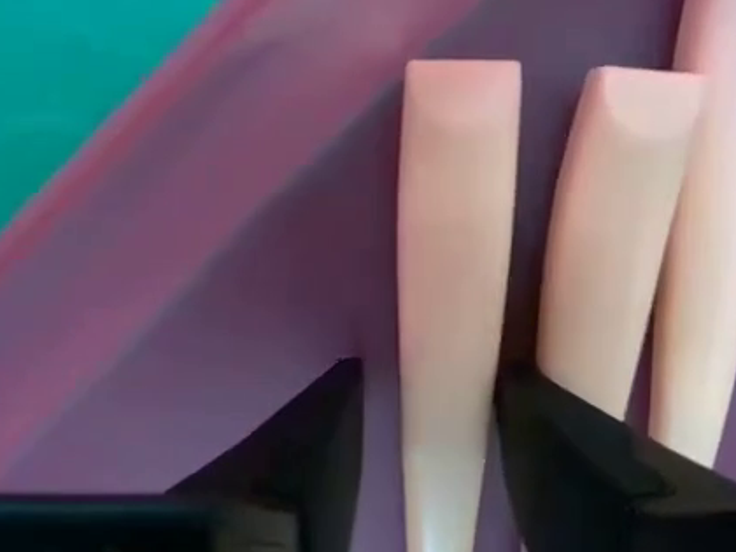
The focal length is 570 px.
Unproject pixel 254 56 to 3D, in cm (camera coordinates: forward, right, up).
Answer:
(10.5, -2.1, 4.0)

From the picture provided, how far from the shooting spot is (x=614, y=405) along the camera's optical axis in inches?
4.01

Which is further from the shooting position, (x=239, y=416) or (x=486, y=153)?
(x=239, y=416)

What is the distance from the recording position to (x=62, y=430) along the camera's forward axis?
118 mm

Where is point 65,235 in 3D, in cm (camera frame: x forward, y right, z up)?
(11.1, -5.9, 0.8)

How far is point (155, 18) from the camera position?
10.3cm

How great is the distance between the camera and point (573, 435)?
7.3cm

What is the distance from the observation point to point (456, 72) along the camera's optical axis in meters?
0.089

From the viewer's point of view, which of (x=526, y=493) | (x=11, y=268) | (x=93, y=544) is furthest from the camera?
(x=11, y=268)

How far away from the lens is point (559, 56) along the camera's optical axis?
100mm

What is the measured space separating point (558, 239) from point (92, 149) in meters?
0.087

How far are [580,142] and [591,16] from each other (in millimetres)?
25

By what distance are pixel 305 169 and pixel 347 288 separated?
24mm

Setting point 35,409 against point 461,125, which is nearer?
point 461,125

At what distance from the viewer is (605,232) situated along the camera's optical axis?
0.307 ft

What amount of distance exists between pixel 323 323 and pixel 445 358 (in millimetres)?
27

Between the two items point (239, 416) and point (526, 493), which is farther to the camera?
point (239, 416)

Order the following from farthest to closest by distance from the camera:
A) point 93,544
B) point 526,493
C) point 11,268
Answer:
point 11,268
point 526,493
point 93,544

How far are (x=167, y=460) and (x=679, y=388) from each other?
10.3 centimetres

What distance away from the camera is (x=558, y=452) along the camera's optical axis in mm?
75

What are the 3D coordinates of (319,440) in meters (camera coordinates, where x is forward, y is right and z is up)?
(0.071, -0.006, -0.021)

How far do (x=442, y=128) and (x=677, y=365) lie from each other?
6.2 cm

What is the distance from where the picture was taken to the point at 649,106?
0.089 metres
